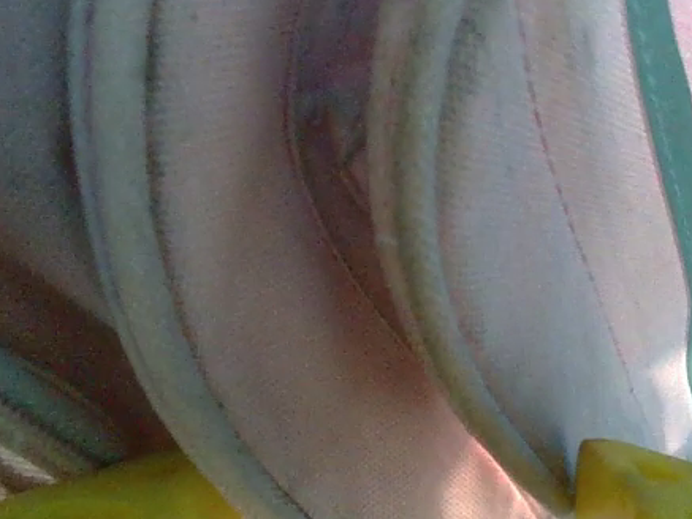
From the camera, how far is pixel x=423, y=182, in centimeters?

7.2

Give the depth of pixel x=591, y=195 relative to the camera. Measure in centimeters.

9.8

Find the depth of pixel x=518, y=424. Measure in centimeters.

9.1

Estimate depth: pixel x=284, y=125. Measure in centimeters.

7.1

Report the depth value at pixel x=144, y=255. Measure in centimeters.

6.4

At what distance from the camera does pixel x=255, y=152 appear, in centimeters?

6.9

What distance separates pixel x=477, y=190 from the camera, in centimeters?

7.8

